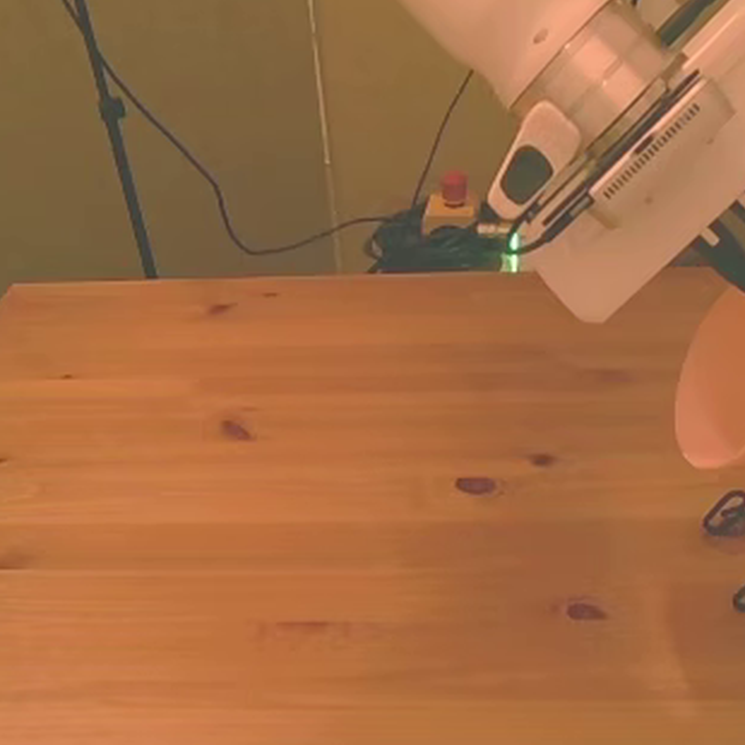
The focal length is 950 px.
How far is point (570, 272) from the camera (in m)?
0.551
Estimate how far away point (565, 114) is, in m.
0.503
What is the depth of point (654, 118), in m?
0.506
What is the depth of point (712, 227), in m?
0.534
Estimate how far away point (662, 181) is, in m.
0.526
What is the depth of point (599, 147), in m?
0.526
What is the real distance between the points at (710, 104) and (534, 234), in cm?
11.7
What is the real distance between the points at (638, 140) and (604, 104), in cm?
3.0
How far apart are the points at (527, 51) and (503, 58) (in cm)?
1.5
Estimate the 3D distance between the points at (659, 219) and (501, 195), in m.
0.090
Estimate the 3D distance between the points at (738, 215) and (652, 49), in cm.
10.4
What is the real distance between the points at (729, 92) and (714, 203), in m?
0.059
